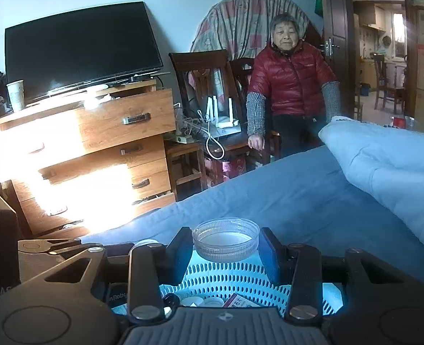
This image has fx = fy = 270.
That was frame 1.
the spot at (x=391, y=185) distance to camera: 23.4 inches
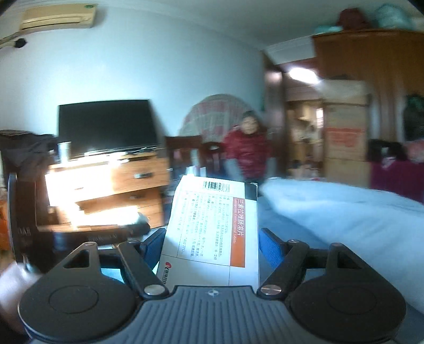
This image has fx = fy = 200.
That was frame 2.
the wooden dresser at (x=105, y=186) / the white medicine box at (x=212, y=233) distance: 45.1 inches
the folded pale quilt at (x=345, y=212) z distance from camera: 24.2 inches
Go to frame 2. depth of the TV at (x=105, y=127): 56.7 inches
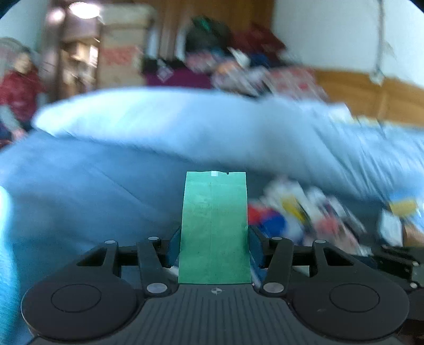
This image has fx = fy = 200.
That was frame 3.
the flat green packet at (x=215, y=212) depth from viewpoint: 5.6 inches
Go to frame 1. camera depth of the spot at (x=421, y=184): 19.7 inches
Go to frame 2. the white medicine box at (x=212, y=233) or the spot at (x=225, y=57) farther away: the spot at (x=225, y=57)
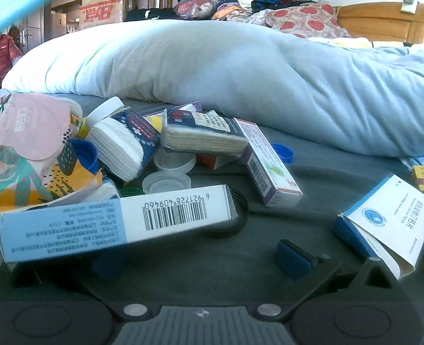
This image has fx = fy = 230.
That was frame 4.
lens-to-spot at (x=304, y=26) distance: 36.6 inches
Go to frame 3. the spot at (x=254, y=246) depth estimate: 4.5 inches
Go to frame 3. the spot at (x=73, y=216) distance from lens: 12.0 inches
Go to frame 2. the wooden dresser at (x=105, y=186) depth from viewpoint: 42.3 inches
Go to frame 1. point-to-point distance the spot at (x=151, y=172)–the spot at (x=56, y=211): 21.5 inches
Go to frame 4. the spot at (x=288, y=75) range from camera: 13.2 inches
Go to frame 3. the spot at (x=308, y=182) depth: 21.7 inches
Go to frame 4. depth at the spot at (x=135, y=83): 17.6 inches
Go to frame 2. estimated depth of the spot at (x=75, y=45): 48.2 inches
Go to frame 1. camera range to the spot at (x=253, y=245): 5.0 inches
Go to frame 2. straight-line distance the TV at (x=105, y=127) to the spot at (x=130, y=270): 65.6 inches
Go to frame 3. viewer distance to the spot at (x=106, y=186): 16.4 inches
